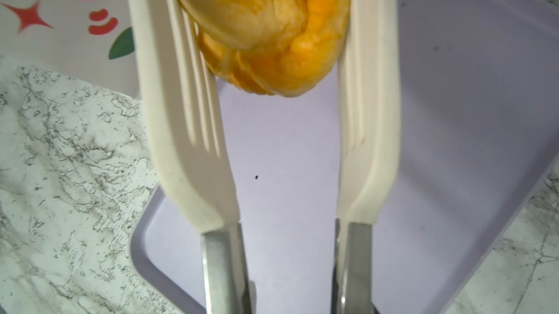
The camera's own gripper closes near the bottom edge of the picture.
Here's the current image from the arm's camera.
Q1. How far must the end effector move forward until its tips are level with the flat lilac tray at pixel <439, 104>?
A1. approximately 13.5 centimeters

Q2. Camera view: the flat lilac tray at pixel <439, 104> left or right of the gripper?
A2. right

